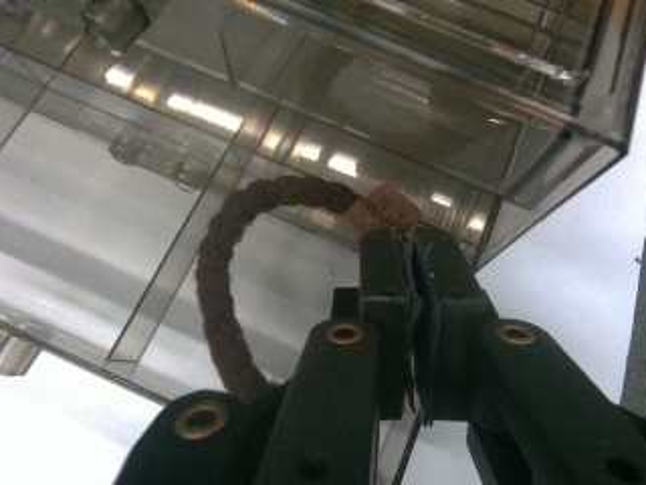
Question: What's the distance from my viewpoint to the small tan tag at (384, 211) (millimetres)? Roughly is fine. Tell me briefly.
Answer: 96 millimetres, roughly.

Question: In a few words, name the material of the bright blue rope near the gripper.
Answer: The rope is brown, not blue; it looks like fuzzy fiber.

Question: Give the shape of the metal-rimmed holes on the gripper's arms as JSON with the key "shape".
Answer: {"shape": "round"}

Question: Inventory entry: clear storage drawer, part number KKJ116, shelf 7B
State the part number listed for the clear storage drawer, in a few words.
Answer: Part number KKJ116

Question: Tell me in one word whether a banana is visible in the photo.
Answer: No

